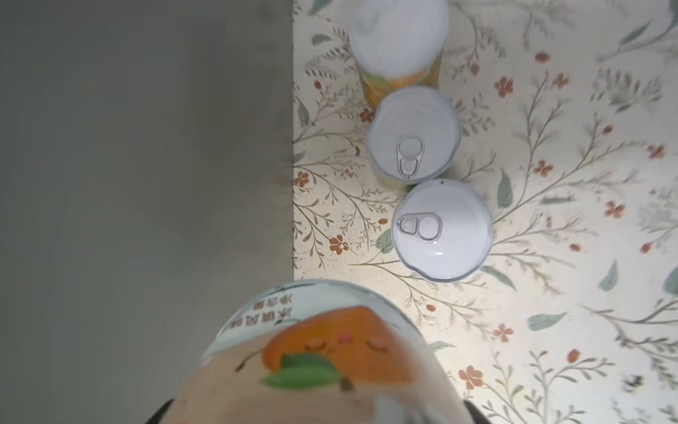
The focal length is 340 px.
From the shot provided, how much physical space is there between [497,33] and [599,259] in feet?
0.69

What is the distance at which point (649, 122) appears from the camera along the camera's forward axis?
30.1 cm

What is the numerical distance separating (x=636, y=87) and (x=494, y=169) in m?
0.13

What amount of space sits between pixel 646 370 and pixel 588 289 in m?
0.07

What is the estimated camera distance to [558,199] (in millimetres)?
306

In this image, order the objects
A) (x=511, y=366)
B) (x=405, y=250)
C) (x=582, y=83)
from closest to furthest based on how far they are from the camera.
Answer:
(x=405, y=250), (x=511, y=366), (x=582, y=83)

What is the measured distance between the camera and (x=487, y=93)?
0.33 metres

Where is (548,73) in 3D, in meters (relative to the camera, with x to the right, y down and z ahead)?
(0.189, -0.117, 0.322)

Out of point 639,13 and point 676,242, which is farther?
point 639,13

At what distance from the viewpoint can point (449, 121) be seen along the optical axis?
0.27m

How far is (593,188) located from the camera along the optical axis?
0.991 ft

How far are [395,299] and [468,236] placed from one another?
98mm

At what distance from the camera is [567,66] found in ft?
1.05

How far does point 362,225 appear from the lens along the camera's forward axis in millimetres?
337

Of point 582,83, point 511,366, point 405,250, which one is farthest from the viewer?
point 582,83

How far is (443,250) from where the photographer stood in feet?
0.86

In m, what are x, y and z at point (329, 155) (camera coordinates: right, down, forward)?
(-0.011, -0.054, 0.353)

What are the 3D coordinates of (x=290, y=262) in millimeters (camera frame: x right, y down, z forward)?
(-50, 49, 337)

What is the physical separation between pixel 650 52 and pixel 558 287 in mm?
203

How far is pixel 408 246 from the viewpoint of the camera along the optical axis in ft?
0.87

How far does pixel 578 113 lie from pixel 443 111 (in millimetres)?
134
